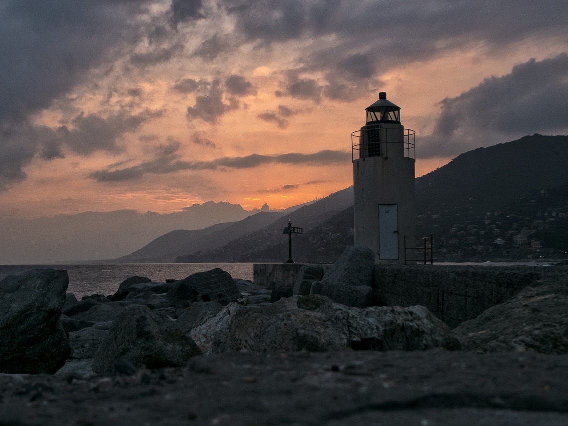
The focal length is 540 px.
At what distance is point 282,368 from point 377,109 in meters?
16.3

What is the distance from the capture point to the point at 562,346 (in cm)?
509

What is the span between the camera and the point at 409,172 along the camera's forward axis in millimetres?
17932

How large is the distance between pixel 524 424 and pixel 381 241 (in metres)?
15.5

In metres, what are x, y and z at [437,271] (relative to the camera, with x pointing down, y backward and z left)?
(1.04, -9.61, -2.73)

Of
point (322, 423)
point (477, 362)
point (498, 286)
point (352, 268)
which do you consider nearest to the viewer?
point (322, 423)

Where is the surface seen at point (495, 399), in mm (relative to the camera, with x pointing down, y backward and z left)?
(931, -2700, -1055)

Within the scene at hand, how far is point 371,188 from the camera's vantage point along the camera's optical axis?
17730mm

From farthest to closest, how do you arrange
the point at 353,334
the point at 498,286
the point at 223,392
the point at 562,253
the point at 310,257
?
the point at 310,257
the point at 562,253
the point at 498,286
the point at 353,334
the point at 223,392

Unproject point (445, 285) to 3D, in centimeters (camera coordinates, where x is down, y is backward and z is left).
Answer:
(124, -925, -276)

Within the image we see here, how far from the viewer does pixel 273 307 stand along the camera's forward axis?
5.59 m

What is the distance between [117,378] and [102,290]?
4577cm

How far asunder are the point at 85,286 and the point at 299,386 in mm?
53678

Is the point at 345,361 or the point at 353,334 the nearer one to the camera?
the point at 345,361

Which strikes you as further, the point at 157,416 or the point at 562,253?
the point at 562,253

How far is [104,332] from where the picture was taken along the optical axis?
10.8 m

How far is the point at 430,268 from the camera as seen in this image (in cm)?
1012

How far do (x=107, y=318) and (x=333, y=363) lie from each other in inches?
510

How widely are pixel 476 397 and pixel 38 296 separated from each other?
7233mm

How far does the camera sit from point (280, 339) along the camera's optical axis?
16.4 feet

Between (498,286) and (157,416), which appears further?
(498,286)

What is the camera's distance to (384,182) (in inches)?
695

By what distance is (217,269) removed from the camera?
20975 millimetres
